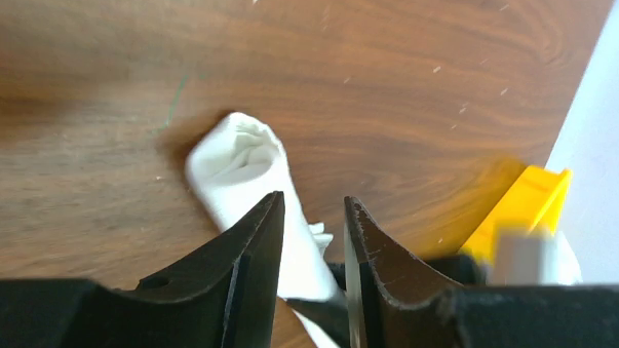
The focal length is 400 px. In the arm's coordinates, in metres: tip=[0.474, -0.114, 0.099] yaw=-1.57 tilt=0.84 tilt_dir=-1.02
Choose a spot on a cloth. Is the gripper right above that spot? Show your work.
Cloth: pixel (238, 163)
Spot straight below the gripper: (210, 135)
Error right in the image: about 0.009 m
Error up in the image: about -0.015 m
Image right, in the arm's axes = (cos(yaw), sin(yaw)) = (cos(-1.57), sin(-1.57)) = (0.001, -1.000)
Image up, in the arm's axes = (-sin(yaw), cos(yaw)) = (1.000, 0.001)
Move = error right * image right + error up * image up = 0.009 * (0.001, -1.000) + (-0.015) * (1.000, 0.001) = (-0.015, -0.009) m
Target = tip + move = (0.474, -0.114) + (-0.015, -0.009) = (0.459, -0.123) m
Distance to move = sqrt((-0.015)^2 + (-0.009)^2) = 0.017 m
Lined up (within 0.02 m)? 0.017 < 0.02, so yes
